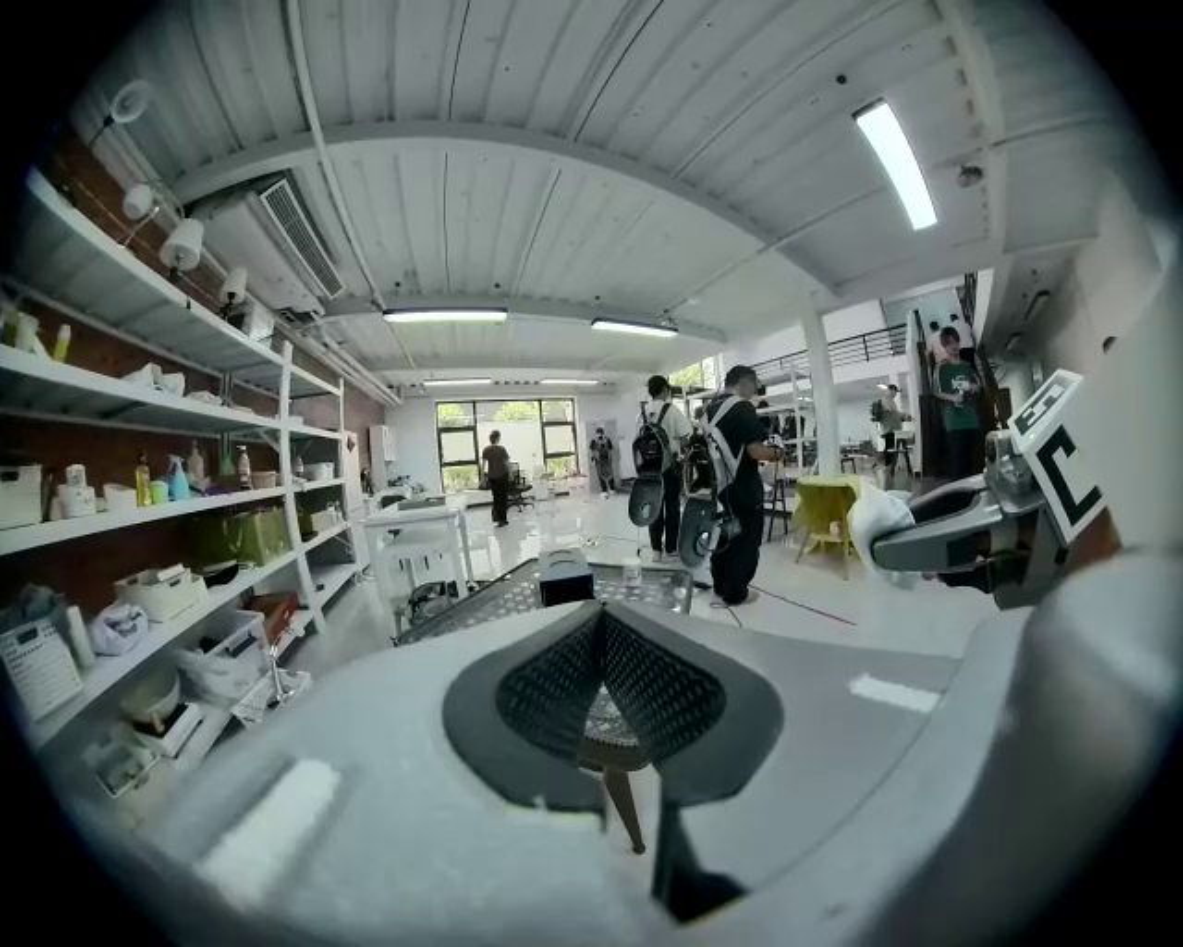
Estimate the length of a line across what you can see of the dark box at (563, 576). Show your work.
Real size ≈ 14.5 cm
Opposite edges: (540, 579), (592, 574)
Apparent size = √((592 - 540)² + (579 - 574)²) = 52 px
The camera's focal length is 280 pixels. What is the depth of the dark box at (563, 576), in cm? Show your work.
Distance = focal length × real size / apparent size = 280 × 14.5 / 52 = 78.1 cm
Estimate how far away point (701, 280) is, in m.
2.609
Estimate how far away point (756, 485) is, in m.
1.509
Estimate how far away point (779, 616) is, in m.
1.372
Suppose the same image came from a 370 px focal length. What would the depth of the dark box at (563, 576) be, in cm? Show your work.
Distance = focal length × real size / apparent size = 370 × 14.5 / 52 = 103.2 cm
